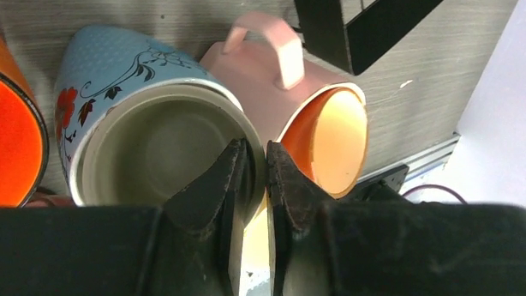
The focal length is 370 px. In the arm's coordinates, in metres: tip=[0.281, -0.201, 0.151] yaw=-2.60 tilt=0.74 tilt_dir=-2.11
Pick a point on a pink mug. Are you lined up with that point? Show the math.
Pink mug: pixel (304, 104)
Where the gripper would land if it went straight down: (227, 125)
Offset right in the picture: about 0.052 m
Offset up in the picture: about -0.011 m (measured parallel to the ground, though from here the point appears above the landing spot)
Picture right, in the arm's axes = (cos(yaw), sin(yaw)) = (cos(-2.60), sin(-2.60)) = (-0.857, -0.516)
Picture up, in the arm's axes = (-sin(yaw), cos(yaw)) = (0.516, -0.857)
Move = offset right * picture right + offset up * picture up = 0.052 * (-0.857, -0.516) + (-0.011) * (0.516, -0.857) = (-0.050, -0.017) m
Target = tip + move = (0.281, -0.201) + (-0.050, -0.017) = (0.231, -0.218) m
Distance to move = sqrt((-0.050)^2 + (-0.017)^2) = 0.053 m
Lined up (within 0.02 m)? 0.053 >= 0.02, so no
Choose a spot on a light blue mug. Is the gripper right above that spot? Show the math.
Light blue mug: pixel (150, 118)
Where the gripper would land if it went straight down: (227, 125)
Offset right in the picture: about -0.027 m
Offset up in the picture: about 0.004 m
Picture right, in the arm's axes = (cos(yaw), sin(yaw)) = (cos(-2.60), sin(-2.60)) = (-0.857, -0.516)
Picture up, in the arm's axes = (-sin(yaw), cos(yaw)) = (0.516, -0.857)
Move = offset right * picture right + offset up * picture up = -0.027 * (-0.857, -0.516) + 0.004 * (0.516, -0.857) = (0.025, 0.011) m
Target = tip + move = (0.281, -0.201) + (0.025, 0.011) = (0.306, -0.190) m
Distance to move = sqrt(0.025^2 + 0.011^2) = 0.027 m
Lined up (within 0.02 m)? 0.027 >= 0.02, so no
